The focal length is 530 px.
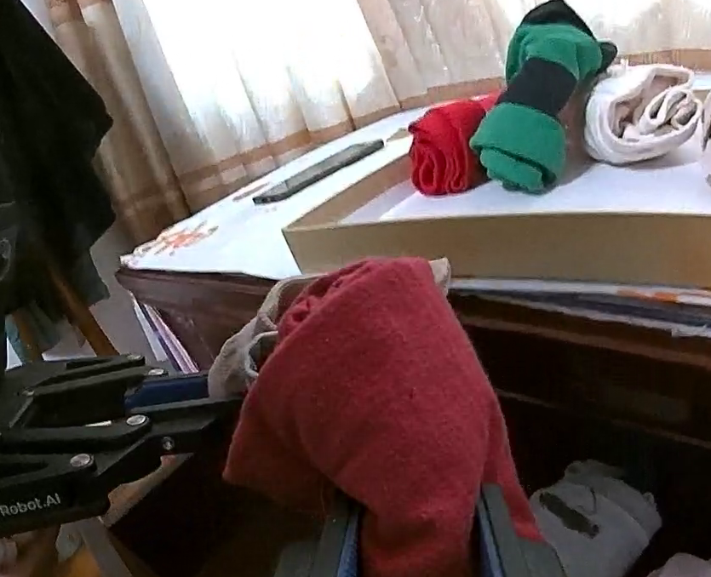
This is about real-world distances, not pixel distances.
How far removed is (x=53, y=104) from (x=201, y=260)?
923 mm

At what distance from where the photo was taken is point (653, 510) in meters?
0.205

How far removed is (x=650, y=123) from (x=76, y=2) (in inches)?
63.90

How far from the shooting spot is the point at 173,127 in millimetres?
1344

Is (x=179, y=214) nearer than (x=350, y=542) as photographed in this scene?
No

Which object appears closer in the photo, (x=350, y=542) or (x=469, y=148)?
(x=350, y=542)

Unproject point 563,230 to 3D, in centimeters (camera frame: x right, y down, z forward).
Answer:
(7.3, -2.2, 17.8)

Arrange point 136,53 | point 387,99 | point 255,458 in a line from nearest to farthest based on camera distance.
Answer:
1. point 255,458
2. point 387,99
3. point 136,53

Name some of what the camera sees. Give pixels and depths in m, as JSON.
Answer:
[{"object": "shallow cardboard tray", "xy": [611, 258], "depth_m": 0.170}]

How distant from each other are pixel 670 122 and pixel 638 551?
22.9 cm

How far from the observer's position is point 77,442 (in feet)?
0.618

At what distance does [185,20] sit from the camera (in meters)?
1.040

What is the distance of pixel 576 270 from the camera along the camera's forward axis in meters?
0.182

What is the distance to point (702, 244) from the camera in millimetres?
144

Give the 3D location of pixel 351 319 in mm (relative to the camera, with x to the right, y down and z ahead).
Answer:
(-1, 6, 110)

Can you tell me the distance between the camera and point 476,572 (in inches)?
3.66

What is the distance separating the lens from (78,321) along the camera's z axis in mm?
1274

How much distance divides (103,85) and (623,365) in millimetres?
1602
